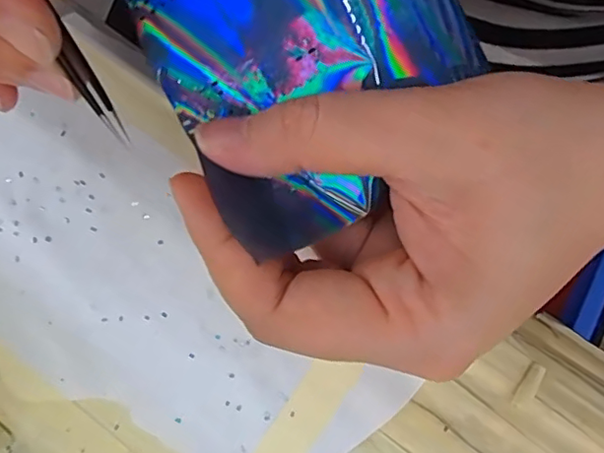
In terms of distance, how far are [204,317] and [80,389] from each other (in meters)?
0.05

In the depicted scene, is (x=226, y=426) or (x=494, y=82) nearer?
(x=494, y=82)

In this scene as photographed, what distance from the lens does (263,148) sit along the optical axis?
0.14 meters

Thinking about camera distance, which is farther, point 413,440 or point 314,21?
point 413,440

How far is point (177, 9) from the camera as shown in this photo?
14.8 centimetres

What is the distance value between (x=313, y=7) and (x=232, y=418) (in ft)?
0.44

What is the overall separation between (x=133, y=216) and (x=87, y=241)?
0.02 m

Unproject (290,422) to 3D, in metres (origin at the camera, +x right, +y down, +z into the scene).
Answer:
(-0.004, 0.066, 0.190)

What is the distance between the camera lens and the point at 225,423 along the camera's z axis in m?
0.19

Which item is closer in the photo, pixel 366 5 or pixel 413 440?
pixel 366 5

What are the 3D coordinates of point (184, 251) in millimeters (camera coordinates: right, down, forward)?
(-41, 9, 194)

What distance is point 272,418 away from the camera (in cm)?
19.0

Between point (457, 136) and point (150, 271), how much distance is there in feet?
0.38

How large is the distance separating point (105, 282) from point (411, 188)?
11.5 cm

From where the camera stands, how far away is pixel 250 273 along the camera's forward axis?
13.4 cm

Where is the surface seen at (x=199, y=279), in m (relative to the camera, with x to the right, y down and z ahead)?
(-0.036, 0.018, 0.193)

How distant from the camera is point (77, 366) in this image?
0.624ft

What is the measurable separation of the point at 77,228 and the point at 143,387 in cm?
6.0

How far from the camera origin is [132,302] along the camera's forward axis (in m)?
0.19

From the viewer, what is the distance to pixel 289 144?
136mm

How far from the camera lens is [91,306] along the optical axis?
0.630ft
